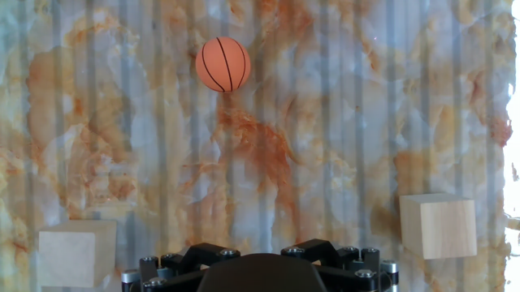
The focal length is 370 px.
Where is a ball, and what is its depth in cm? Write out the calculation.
Location: (223, 62)
Edge pixels: (204, 45), (243, 84)
Span in pixels = √((243 − 204)² + (84 − 45)²) = 55 px
Physical span ≈ 5.8 cm
Distance = focal length × physical span / span in pixels = 370 × 5.8 / 55 = 39.0 cm
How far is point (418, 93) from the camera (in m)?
0.448
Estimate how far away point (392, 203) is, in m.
0.451
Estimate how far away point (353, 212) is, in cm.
45.1
